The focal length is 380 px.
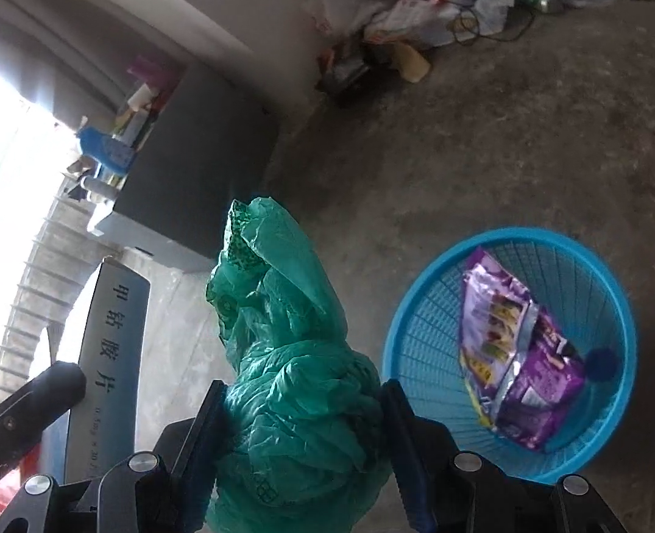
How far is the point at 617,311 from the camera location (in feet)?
0.803

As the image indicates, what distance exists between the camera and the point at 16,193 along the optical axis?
1.584m

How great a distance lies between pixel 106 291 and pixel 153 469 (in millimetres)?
118

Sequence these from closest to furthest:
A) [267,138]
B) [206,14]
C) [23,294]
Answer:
[206,14] → [267,138] → [23,294]

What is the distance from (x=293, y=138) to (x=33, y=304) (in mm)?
1907

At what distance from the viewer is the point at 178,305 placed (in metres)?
1.204

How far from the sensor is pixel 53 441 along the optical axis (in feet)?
0.352

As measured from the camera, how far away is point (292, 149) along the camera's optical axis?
112.2 centimetres

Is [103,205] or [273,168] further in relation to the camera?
[273,168]

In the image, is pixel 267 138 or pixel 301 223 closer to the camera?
pixel 301 223

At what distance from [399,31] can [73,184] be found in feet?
5.297

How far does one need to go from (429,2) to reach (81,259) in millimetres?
2232

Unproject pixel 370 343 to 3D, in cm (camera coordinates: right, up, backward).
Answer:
(7.7, -13.6, -65.3)

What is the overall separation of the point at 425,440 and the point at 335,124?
1053 mm

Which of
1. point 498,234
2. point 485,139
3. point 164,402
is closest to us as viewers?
point 498,234

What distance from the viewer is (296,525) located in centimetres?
8.5

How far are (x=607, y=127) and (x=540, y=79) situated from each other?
202 millimetres

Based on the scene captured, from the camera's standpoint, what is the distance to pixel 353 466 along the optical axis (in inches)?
3.49

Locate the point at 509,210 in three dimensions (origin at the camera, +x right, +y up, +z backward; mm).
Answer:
(310, 100, -577)

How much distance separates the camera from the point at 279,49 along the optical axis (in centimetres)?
102.6

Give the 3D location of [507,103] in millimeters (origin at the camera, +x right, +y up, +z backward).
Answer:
(378, 349, -662)

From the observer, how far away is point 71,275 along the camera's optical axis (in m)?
1.907

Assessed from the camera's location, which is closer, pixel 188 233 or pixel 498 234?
pixel 498 234
